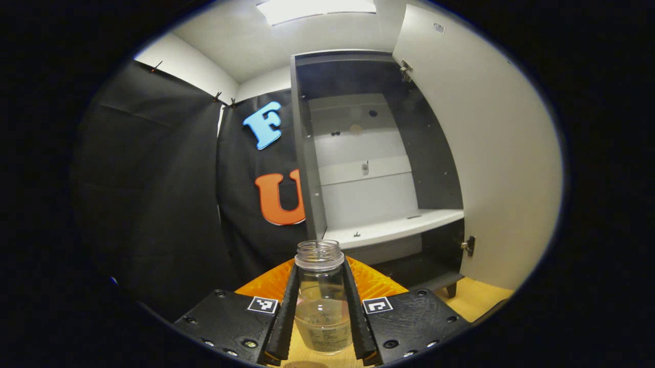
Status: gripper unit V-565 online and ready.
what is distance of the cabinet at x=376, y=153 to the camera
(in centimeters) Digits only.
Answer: 58.6
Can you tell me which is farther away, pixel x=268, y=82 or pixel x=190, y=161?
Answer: pixel x=268, y=82
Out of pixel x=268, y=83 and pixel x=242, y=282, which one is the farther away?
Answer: pixel x=268, y=83
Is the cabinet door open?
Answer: Yes, it's open.
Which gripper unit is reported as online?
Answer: Unit V-565
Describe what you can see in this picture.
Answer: A gripper holds a clear jar in front of an open cabinet, with black sheeting on the left bearing a blue F and a red-orange U.
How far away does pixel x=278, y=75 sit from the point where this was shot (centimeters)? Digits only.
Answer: 153.6
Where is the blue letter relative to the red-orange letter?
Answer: The blue letter F is above the red-orange letter U on the black covering.
